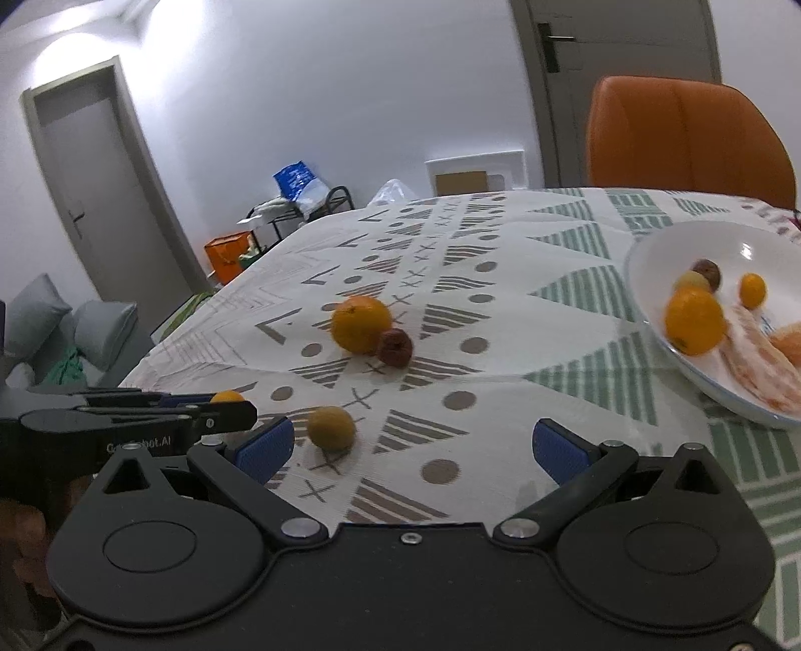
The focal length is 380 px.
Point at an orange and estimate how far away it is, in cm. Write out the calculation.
Location: (360, 319)
Endpoints: (343, 347), (376, 299)
Apparent span = √((376 − 343)² + (347 − 299)²) = 58 px
Physical span ≈ 4.0 cm
Distance from the camera = focal length × physical span ÷ apparent span = 380 × 4.0 ÷ 58 = 26.2 cm
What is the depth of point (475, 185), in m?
1.581
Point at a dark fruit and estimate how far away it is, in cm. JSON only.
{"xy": [705, 267], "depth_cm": 19.7}
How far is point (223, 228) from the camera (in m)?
2.345
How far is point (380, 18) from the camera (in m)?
1.229
